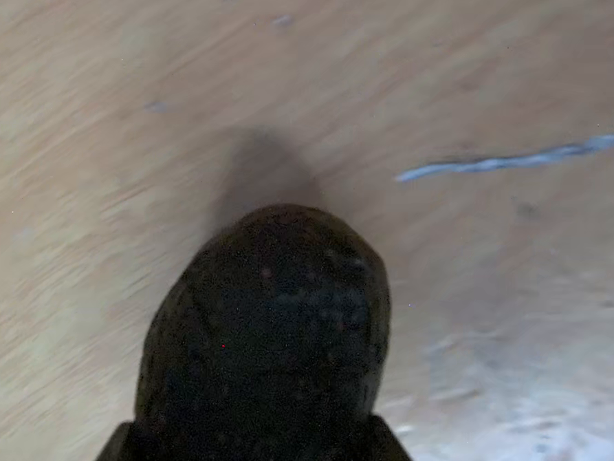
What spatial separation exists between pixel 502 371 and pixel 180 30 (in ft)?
0.40

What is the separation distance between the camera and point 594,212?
124 millimetres

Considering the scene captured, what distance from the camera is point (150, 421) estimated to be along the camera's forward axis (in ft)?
0.26

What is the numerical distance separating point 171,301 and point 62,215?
0.240ft

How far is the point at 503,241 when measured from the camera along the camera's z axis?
0.13m

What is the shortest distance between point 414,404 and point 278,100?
0.08 meters

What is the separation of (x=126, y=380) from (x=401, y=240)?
87mm

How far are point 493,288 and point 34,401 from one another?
0.14 metres

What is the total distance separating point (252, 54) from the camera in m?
0.13

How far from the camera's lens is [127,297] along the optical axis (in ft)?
0.44

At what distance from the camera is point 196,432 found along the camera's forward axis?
2.94 inches

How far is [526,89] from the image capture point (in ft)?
0.41

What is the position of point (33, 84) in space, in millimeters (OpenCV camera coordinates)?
(-87, -43, 132)

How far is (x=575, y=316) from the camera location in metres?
0.13

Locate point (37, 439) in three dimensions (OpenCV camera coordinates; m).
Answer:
(-0.084, 0.060, 0.137)

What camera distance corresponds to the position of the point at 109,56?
0.424ft

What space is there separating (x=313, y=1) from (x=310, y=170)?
0.04m

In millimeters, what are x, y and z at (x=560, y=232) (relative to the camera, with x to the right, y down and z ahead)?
(60, 0, 125)
